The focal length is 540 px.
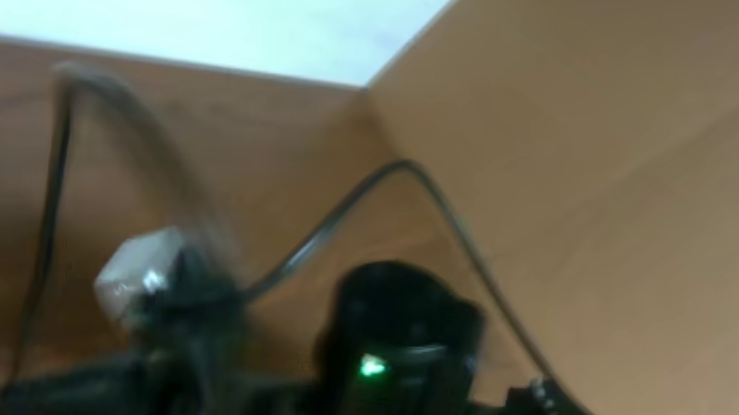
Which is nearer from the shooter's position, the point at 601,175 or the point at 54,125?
the point at 54,125

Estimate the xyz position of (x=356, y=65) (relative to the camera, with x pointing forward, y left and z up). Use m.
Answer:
(0.999, 0.023, 0.258)

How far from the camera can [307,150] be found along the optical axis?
87.7cm

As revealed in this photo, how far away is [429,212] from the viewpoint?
1.019 metres

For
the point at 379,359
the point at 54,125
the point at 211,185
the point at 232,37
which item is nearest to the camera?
the point at 379,359

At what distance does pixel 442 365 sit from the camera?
0.718 ft

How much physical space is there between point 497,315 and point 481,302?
37 mm

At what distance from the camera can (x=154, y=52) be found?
27.84 inches

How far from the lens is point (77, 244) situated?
1.718 feet

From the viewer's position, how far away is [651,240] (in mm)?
793

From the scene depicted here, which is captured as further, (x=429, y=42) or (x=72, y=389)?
(x=429, y=42)

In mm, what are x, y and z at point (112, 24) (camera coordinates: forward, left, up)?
(632, 290, 208)

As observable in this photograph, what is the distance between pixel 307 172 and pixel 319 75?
0.704 ft

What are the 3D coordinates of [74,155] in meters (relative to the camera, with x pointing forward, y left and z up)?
(0.574, 0.303, 0.053)

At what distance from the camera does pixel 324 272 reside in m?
0.744

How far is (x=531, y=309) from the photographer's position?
0.909 m

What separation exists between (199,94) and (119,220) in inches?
10.42

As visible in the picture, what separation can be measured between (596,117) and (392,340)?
717mm

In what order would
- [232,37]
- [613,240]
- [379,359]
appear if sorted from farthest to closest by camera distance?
1. [613,240]
2. [232,37]
3. [379,359]

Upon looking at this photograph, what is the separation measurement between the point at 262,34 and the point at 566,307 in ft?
2.086

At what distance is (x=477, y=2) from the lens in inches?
35.87

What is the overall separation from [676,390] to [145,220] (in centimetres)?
78.1

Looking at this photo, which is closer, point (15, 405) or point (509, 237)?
point (15, 405)
